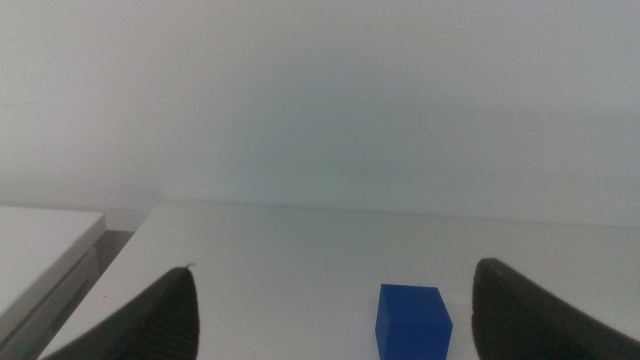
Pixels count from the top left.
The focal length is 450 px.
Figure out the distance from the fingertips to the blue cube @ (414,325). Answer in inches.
10.0

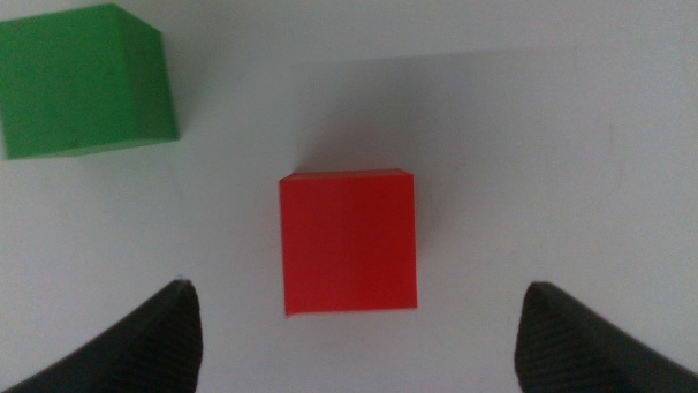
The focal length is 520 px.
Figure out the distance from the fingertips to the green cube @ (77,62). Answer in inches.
5.6

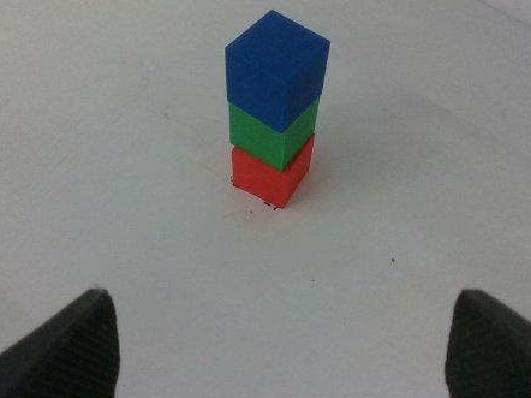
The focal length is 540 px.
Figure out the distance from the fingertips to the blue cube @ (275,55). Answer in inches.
9.9

